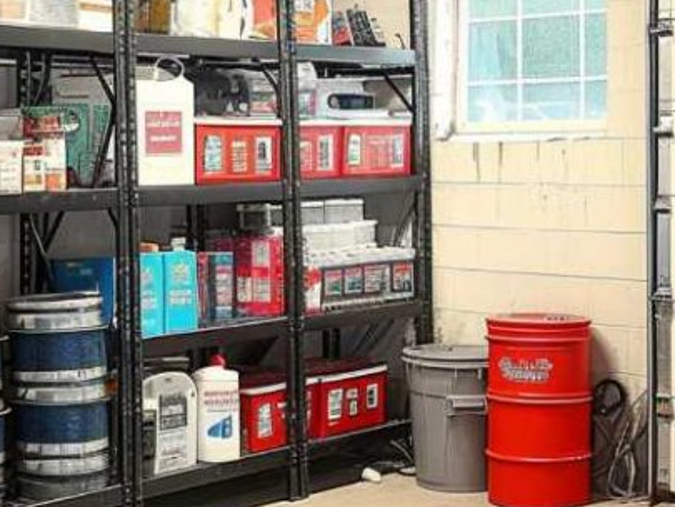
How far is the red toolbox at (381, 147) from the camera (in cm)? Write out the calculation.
Edge pixels: (341, 147), (412, 147)
Physical span ≈ 33.6 cm
Span in pixels = 412 - 341 = 71 px
Focal length ≈ 1470 px
Distance from the camera = focal length × physical span / span in pixels = 1470 × 33.6 / 71 = 695.7 cm
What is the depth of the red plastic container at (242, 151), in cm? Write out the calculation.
Edge pixels: (194, 151), (281, 151)
Physical span ≈ 36.9 cm
Span in pixels = 281 - 194 = 87 px
Distance from the camera = focal length × physical span / span in pixels = 1470 × 36.9 / 87 = 623.5 cm
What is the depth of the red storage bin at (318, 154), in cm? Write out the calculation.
Edge pixels: (321, 122), (321, 179)
Physical span ≈ 25.9 cm
Span in pixels = 179 - 122 = 57 px
Distance from the camera = focal length × physical span / span in pixels = 1470 × 25.9 / 57 = 667.9 cm
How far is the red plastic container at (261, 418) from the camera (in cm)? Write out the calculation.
Edge pixels: (265, 372), (267, 453)
Physical span ≈ 34.5 cm
Span in pixels = √((267 - 265)² + (453 - 372)²) = 81 px
Distance from the camera = focal length × physical span / span in pixels = 1470 × 34.5 / 81 = 626.1 cm
